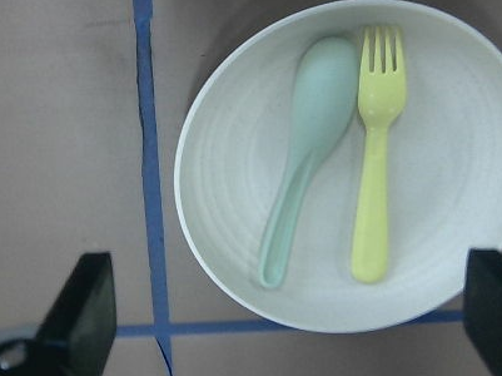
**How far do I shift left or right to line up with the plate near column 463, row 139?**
Around 111 mm to the right.

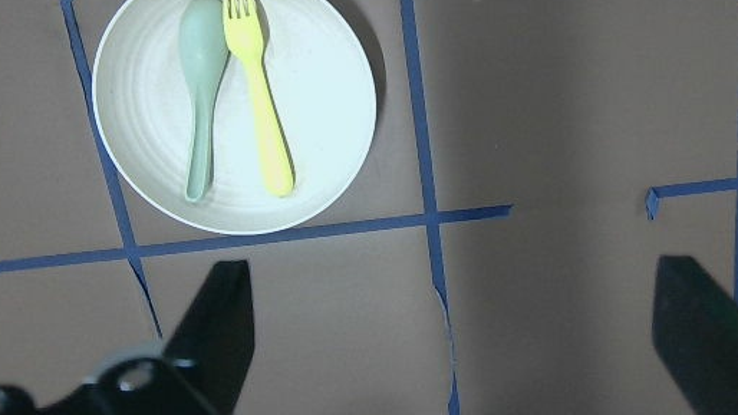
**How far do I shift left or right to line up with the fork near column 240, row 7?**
Around 130 mm to the left.

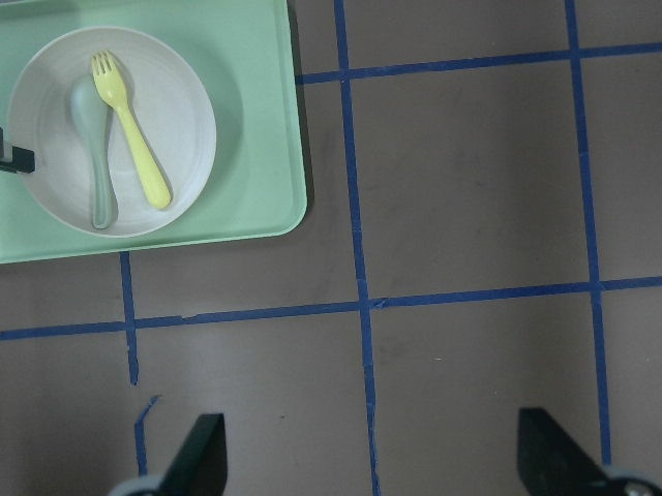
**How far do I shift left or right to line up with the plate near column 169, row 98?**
Around 183 mm to the left.

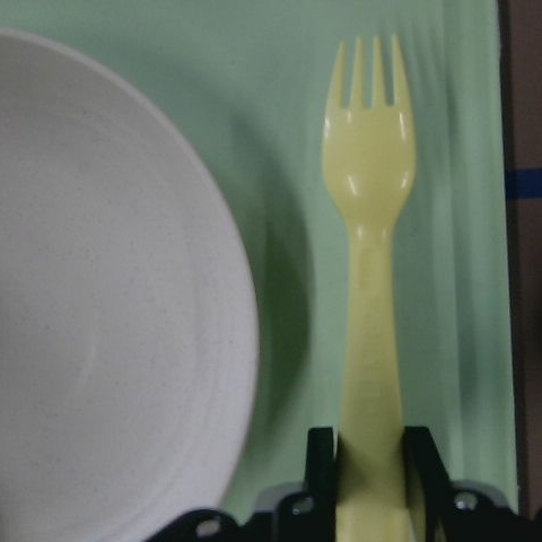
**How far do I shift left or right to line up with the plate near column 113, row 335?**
Around 88 mm to the left.

